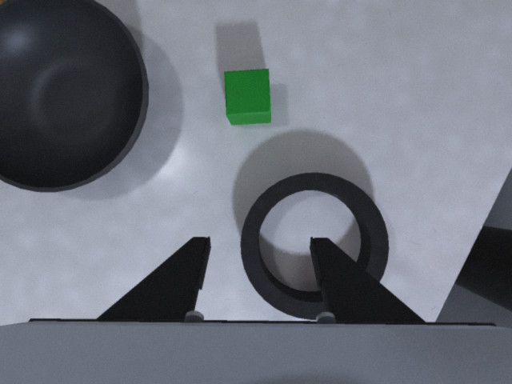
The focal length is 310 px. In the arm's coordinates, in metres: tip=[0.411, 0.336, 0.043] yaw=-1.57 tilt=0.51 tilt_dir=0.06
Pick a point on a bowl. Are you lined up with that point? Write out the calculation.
Bowl: at (66, 93)
Where the gripper would land: (265, 219)
Offset right in the picture ≈ -0.153 m
Offset up in the picture ≈ 0.096 m
Picture right, in the arm's axes = (cos(yaw), sin(yaw)) = (cos(-1.57), sin(-1.57)) = (0.001, -1.000)
Picture up, in the arm's axes = (-sin(yaw), cos(yaw)) = (1.000, 0.001)
Move = offset right * picture right + offset up * picture up = -0.153 * (0.001, -1.000) + 0.096 * (1.000, 0.001) = (0.096, 0.153) m
Target = tip + move = (0.411, 0.336) + (0.096, 0.153) = (0.507, 0.489) m
Length of the move = sqrt(0.096^2 + 0.153^2) = 0.181 m
Lined up (within 0.02 m)? 0.181 >= 0.02, so no
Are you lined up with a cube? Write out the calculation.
Cube: at (247, 97)
Where the gripper would land: (265, 219)
Offset right in the picture ≈ -0.012 m
Offset up in the picture ≈ 0.084 m
Picture right, in the arm's axes = (cos(yaw), sin(yaw)) = (cos(-1.57), sin(-1.57)) = (0.001, -1.000)
Picture up, in the arm's axes = (-sin(yaw), cos(yaw)) = (1.000, 0.001)
Move = offset right * picture right + offset up * picture up = -0.012 * (0.001, -1.000) + 0.084 * (1.000, 0.001) = (0.084, 0.012) m
Target = tip + move = (0.411, 0.336) + (0.084, 0.012) = (0.495, 0.348) m
Length of the move = sqrt(0.084^2 + 0.012^2) = 0.085 m
Lined up (within 0.02 m)? 0.085 >= 0.02, so no
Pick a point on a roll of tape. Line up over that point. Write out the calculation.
Roll of tape: at (362, 215)
Where the gripper would land: (265, 219)
Offset right in the picture ≈ 0.066 m
Offset up in the picture ≈ 0.005 m
Picture right, in the arm's axes = (cos(yaw), sin(yaw)) = (cos(-1.57), sin(-1.57)) = (0.001, -1.000)
Picture up, in the arm's axes = (-sin(yaw), cos(yaw)) = (1.000, 0.001)
Move = offset right * picture right + offset up * picture up = 0.066 * (0.001, -1.000) + 0.005 * (1.000, 0.001) = (0.005, -0.066) m
Target = tip + move = (0.411, 0.336) + (0.005, -0.066) = (0.416, 0.270) m
Length of the move = sqrt(0.005^2 + (-0.066)^2) = 0.066 m
Lined up already (within 0.02 m)? 0.066 >= 0.02, so no
